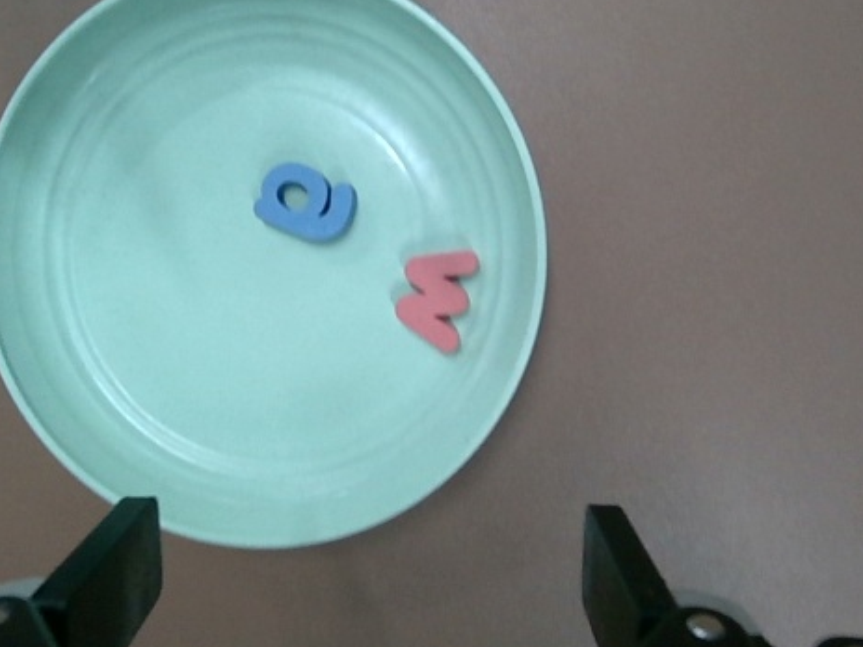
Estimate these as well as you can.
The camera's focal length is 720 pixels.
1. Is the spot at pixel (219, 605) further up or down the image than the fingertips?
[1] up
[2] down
[2]
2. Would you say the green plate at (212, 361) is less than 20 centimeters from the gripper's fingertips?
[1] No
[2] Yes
[2]
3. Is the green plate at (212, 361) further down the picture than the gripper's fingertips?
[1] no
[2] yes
[1]
